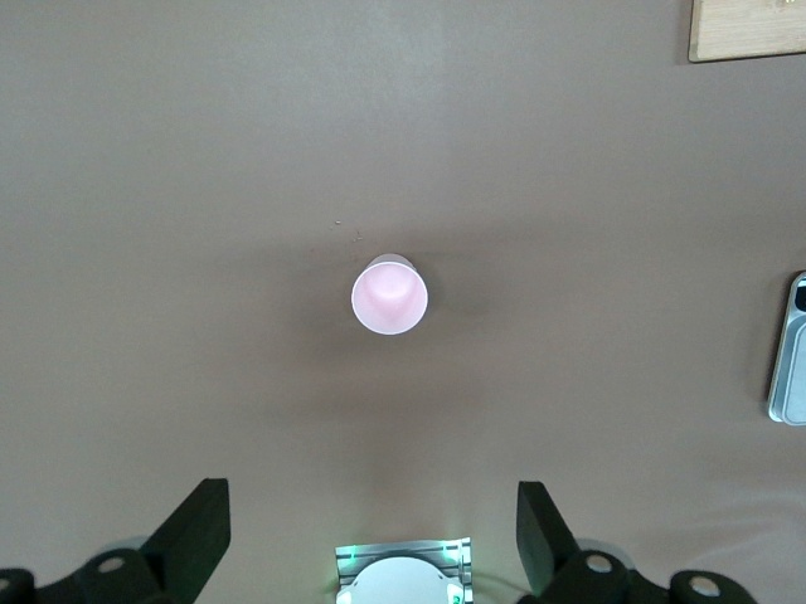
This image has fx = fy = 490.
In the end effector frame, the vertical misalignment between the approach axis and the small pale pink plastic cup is 4 centimetres up.
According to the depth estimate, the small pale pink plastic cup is 53 centimetres from the camera.
